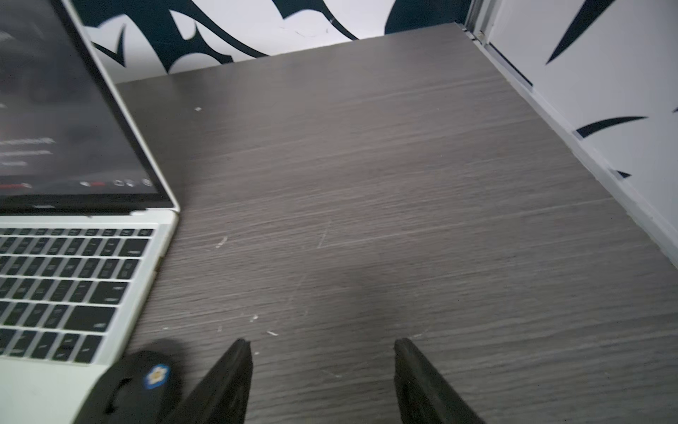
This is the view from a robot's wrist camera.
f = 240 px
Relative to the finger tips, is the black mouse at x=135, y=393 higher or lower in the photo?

The black mouse at x=135, y=393 is lower in the photo.

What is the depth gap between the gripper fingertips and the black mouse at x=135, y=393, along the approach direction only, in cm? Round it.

Around 2 cm forward.

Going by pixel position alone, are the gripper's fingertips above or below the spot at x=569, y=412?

The gripper's fingertips appear above the spot at x=569, y=412 in the photo.

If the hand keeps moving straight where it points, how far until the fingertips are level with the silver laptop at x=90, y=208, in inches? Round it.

Approx. 6 in.

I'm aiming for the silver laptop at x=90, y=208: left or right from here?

Left, as far as I can tell.

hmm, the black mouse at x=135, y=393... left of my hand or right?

Left.

